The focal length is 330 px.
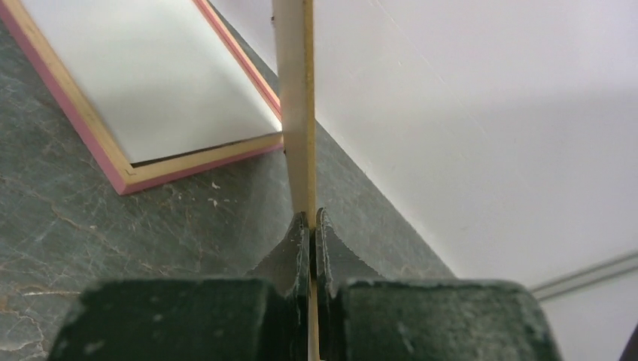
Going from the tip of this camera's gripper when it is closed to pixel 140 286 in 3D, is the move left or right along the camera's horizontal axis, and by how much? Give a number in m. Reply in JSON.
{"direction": "left", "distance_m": 0.017}

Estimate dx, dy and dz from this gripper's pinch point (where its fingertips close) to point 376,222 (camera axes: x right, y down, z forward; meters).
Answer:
(0.116, 0.062, 0.479)

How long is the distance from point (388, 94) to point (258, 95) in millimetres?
266

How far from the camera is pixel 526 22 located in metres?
0.542

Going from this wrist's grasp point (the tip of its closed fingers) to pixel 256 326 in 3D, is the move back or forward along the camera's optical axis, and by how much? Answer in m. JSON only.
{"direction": "back", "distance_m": 0.118}

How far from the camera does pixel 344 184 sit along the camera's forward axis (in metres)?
0.623

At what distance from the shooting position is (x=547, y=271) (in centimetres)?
70.5

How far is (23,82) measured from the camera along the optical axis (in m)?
0.300

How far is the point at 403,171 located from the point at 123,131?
21.48 inches

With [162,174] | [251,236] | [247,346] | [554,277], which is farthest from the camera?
[554,277]

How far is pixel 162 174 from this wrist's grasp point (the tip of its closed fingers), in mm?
237

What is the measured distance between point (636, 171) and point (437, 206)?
34.5cm

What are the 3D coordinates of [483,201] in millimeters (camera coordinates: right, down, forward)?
(351, 41, 685)

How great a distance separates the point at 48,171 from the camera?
27.2 cm

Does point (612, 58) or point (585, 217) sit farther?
point (585, 217)

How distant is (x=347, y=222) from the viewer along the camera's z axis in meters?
0.553

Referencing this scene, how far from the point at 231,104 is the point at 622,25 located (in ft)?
2.036

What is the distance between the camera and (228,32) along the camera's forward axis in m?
0.592

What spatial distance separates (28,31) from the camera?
31.2 centimetres

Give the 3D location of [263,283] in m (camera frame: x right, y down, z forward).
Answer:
(-0.006, 0.011, 0.035)

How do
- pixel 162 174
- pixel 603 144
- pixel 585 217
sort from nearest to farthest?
1. pixel 162 174
2. pixel 603 144
3. pixel 585 217

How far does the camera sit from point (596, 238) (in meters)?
0.645

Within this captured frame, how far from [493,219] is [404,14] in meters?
0.457

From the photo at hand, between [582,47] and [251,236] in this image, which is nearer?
[251,236]

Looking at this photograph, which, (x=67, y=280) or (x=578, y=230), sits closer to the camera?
(x=67, y=280)

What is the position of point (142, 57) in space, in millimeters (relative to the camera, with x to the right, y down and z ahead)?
(-219, -156, 405)

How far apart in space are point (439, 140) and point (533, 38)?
8.97 inches
